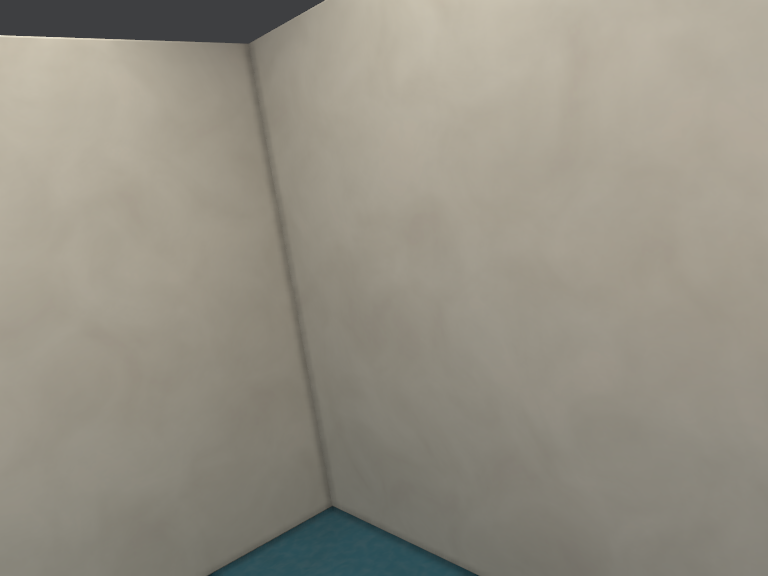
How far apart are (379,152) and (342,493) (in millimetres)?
1644

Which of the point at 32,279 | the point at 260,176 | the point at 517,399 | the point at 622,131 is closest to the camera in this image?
the point at 622,131

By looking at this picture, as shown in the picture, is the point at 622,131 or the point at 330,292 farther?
the point at 330,292

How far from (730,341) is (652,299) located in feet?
0.673

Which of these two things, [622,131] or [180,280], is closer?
[622,131]

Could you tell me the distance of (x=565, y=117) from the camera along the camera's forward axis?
167.3cm

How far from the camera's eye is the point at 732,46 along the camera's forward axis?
1344 millimetres

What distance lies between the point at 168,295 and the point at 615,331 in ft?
5.591

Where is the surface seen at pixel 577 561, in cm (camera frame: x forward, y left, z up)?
(198.3, -61.6, -87.0)

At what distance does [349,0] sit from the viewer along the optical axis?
219.0cm

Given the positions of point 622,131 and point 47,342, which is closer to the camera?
point 622,131

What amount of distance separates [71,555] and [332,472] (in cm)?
114.7

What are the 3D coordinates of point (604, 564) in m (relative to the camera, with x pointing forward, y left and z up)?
(1.906, -0.674, -0.846)

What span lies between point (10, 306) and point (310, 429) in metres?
1.389

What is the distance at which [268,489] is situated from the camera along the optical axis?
2.826 metres

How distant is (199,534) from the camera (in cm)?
261.3

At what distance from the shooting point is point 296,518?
2.928 meters

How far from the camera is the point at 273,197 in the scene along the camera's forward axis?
281.5cm

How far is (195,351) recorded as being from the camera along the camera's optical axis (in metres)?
2.586

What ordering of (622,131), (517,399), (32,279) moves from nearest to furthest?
(622,131)
(517,399)
(32,279)

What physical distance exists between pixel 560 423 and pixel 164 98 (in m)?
1.923

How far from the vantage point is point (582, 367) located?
5.932ft

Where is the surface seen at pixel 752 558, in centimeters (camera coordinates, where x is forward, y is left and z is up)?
(155.9, -92.2, -67.7)
